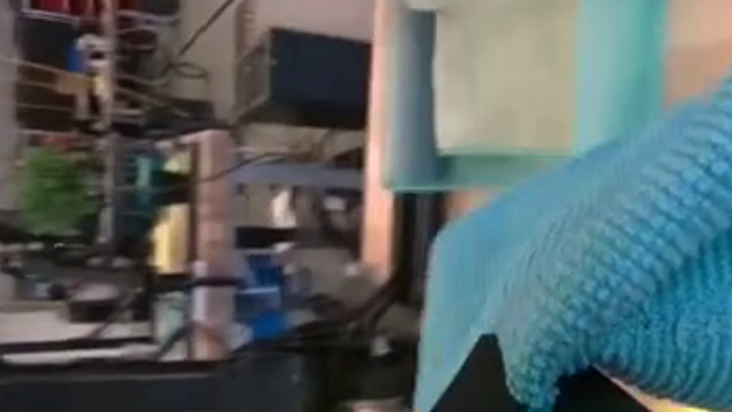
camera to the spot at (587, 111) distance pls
0.349 meters
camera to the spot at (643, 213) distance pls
0.081 meters
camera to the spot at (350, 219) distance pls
2.841 meters
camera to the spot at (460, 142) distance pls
0.525 meters
